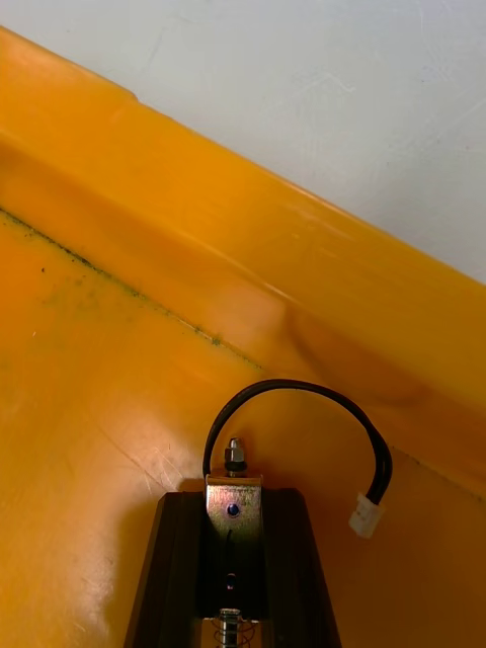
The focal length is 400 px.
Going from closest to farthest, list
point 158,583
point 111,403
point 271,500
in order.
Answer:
point 158,583
point 271,500
point 111,403

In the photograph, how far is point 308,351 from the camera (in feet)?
0.234

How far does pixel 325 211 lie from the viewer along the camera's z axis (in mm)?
54

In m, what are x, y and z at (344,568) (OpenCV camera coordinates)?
(0.030, 0.068, 0.105)

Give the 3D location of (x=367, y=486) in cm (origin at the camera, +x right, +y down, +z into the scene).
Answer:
(3.7, 4.7, 10.9)

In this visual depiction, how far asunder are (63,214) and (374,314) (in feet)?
0.215

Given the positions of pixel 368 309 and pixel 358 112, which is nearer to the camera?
pixel 368 309

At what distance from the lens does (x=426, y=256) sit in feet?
0.172

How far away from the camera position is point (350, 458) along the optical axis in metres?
0.111

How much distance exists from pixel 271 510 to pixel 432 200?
105 millimetres

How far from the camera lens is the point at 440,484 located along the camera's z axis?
108 millimetres

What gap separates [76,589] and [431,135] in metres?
0.176

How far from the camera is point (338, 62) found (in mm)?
140

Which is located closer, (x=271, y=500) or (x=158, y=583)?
(x=158, y=583)

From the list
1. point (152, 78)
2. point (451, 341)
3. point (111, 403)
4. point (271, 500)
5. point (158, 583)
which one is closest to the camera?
point (451, 341)

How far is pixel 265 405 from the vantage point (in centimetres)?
11.5

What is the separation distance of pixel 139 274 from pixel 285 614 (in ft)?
0.244

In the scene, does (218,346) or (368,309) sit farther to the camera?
(218,346)

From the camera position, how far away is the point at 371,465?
110 millimetres

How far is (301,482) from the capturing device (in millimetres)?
110

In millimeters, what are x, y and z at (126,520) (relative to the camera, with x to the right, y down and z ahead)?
(-30, 57, 110)

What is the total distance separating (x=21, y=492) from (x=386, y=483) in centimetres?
10.3

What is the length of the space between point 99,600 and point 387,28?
206 mm
